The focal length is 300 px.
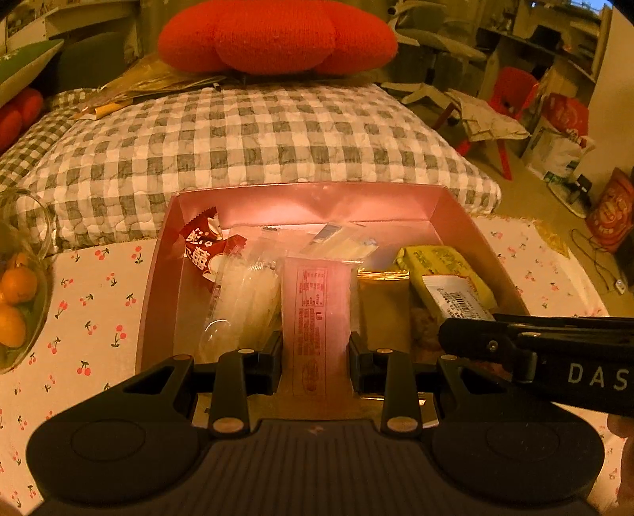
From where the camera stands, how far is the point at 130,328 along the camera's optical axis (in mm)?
190

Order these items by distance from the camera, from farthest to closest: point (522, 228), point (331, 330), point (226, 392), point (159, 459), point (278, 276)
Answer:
point (522, 228) > point (278, 276) > point (331, 330) > point (226, 392) > point (159, 459)

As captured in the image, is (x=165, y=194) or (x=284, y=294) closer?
(x=284, y=294)

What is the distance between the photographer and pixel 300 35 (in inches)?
10.05

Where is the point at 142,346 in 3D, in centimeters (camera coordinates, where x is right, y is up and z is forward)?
(-9.3, -4.1, 13.6)

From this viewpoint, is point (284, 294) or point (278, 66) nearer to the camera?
point (284, 294)

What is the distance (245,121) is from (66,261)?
0.759 feet

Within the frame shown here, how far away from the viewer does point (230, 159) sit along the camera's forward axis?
244 mm

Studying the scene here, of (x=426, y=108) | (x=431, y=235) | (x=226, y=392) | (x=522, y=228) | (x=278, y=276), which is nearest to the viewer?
(x=226, y=392)

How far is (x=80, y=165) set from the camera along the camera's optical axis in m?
0.209

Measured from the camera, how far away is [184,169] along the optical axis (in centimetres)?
23.6

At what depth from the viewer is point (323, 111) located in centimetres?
28.4

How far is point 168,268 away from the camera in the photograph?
197mm

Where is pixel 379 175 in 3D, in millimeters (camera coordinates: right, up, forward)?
(63, 92, 276)

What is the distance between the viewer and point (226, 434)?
5.5 centimetres

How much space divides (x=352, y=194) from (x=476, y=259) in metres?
0.124

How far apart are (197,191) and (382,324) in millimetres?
177

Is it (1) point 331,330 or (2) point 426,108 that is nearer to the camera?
(1) point 331,330

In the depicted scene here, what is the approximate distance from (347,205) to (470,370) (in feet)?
0.678

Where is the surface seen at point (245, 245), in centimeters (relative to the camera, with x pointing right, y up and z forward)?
(-4.5, 1.6, 19.1)

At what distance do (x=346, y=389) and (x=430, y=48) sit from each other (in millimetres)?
1894

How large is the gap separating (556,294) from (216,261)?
34.5 centimetres

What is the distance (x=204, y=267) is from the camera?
199mm
